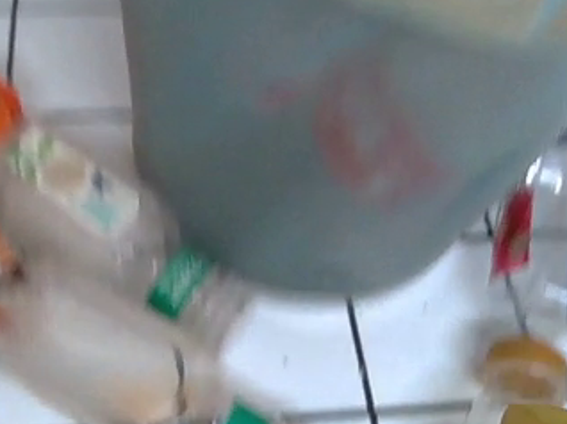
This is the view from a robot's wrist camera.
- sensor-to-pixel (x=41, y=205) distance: 343 millimeters
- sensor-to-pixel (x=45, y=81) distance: 454 millimeters
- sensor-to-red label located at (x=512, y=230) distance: 408 millimeters
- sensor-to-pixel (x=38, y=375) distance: 357 millimeters
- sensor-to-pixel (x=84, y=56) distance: 471 millimeters
